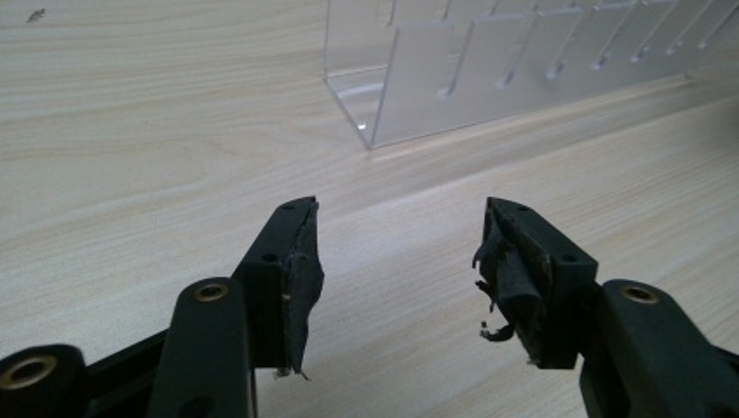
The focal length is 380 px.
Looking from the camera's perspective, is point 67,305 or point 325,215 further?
point 325,215

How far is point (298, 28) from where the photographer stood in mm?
263

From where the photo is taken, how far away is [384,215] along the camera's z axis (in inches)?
7.04

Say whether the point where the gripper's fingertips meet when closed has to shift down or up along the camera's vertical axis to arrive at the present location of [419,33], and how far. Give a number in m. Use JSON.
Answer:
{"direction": "up", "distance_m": 0.077}

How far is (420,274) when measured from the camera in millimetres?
163

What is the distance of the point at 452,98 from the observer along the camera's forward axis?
7.68 inches

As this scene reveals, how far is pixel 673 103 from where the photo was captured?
285 millimetres

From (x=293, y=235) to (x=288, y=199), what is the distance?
96 mm

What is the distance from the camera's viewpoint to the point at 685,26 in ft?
0.782

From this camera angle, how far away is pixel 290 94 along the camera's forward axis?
0.219 m

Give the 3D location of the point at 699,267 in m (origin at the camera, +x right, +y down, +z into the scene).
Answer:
(0.171, 0.030, 0.192)

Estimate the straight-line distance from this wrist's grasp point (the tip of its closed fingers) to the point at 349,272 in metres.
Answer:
0.053

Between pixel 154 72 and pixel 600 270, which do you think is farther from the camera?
pixel 154 72

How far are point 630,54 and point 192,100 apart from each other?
0.265 meters

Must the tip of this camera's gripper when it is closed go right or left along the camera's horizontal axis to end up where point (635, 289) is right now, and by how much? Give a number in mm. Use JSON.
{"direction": "right", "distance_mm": 38}

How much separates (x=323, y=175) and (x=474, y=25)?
96 mm

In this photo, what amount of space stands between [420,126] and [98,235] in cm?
15.7

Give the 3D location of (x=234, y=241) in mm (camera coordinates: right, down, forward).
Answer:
(-56, 14, 158)

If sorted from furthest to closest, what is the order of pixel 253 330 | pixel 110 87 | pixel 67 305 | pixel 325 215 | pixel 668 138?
pixel 668 138 → pixel 110 87 → pixel 325 215 → pixel 67 305 → pixel 253 330

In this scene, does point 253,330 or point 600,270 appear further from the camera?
point 600,270

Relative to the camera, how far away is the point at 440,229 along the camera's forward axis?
0.589ft

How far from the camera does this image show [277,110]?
0.688 ft

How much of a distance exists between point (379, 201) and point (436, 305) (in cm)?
5.7

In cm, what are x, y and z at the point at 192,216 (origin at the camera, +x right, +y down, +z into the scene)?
(-7.5, 0.4, 16.1)

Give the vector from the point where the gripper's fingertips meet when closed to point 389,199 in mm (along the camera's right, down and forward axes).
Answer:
(0, -11, 73)

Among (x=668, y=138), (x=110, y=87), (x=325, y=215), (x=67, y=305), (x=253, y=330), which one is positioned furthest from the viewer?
(x=668, y=138)

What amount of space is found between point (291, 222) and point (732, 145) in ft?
1.080
